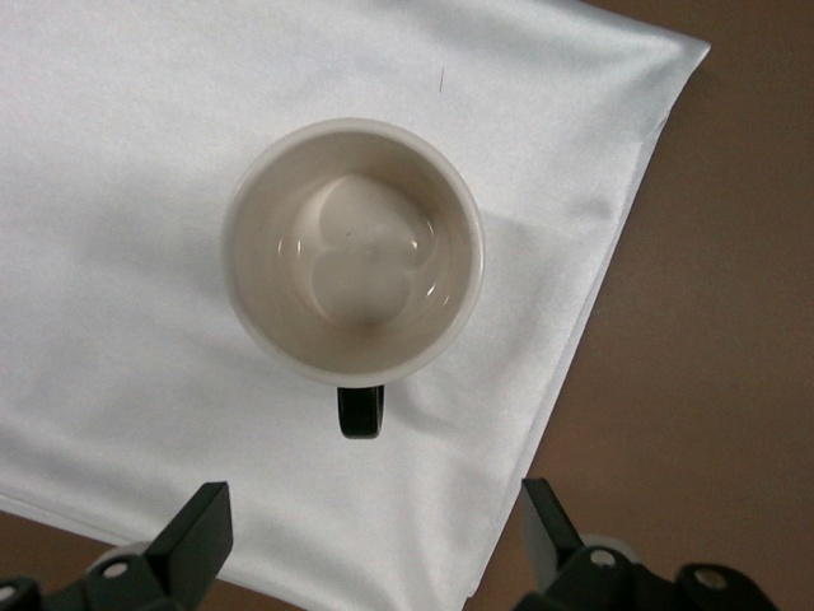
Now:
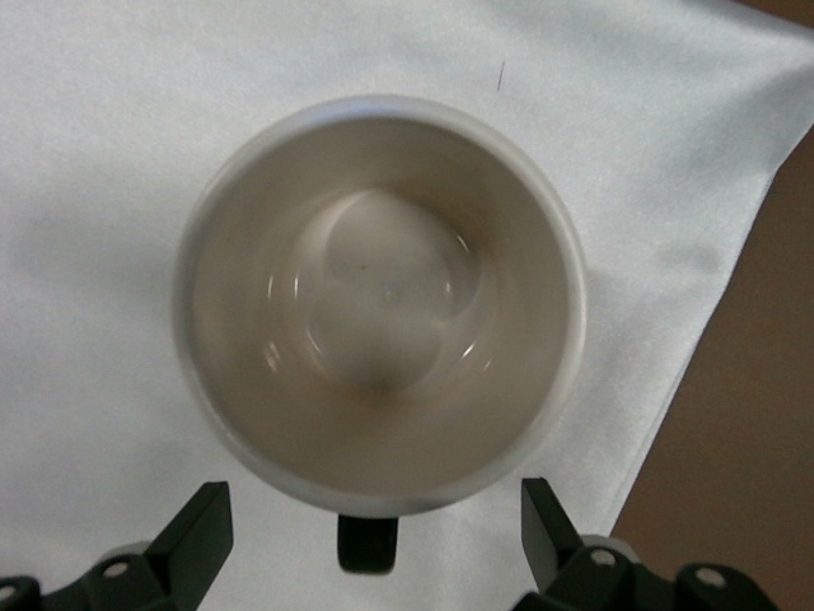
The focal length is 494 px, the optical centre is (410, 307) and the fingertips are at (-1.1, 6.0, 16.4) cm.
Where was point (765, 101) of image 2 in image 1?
[638, 86]
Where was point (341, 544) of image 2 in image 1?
[341, 413]
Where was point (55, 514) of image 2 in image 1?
[136, 433]
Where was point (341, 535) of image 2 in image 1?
[340, 404]
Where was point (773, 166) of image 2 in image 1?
[644, 136]
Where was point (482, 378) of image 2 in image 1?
[441, 310]
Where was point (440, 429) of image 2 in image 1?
[409, 344]
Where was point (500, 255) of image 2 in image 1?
[447, 218]
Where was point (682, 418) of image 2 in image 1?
[598, 332]
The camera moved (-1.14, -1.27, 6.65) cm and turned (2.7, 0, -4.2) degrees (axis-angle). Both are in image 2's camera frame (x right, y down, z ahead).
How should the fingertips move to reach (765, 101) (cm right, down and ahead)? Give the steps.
In image 1: (638, 86)
Lens distortion: small
With the camera's turn undone = (638, 86) rotated by (-2.7, 0, 4.2) degrees = (648, 130)
Disparity in x = 648 - 765 = -117 px
Pixels from centre = 648 - 410 = 238 px
Depth = (focal length · move right - pixels from centre · move ahead) / disparity = (494 · (-1.14) - 238 · 6.65) / (-117) = (-563.16 - 1582.7) / (-117) = -2145.86 / (-117) = 18.3 cm
Right of the camera ≈ 13.3 cm
Down from the camera ≈ -7.7 cm
Offset = (right, down, depth) - fingertips = (13.3, -7.7, 18.3) - (-1.1, 6.0, 16.4) = (14.4, -13.7, 1.9) cm
Between the fingers? no
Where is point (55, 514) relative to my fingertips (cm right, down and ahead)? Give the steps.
In image 1: (136, 433)
Lens distortion: small
With the camera's turn undone = (136, 433) rotated by (-2.7, 0, 4.2) degrees = (123, 437)
Disparity in y = 437 - 514 = -77 px
Pixels from centre = 437 - 307 = 130 px
Depth = (focal length · move down - pixels from centre · move ahead) / disparity = (494 · (-1.27) - 130 · 6.65) / (-77) = (-627.38 - 864.5) / (-77) = -1491.88 / (-77) = 19.4 cm
Right of the camera ≈ -14.1 cm
Down from the camera ≈ 8.2 cm
Offset = (right, down, depth) - fingertips = (-14.1, 8.2, 19.4) - (-1.1, 6.0, 16.4) = (-13.0, 2.2, 3.0) cm
Between the fingers? no
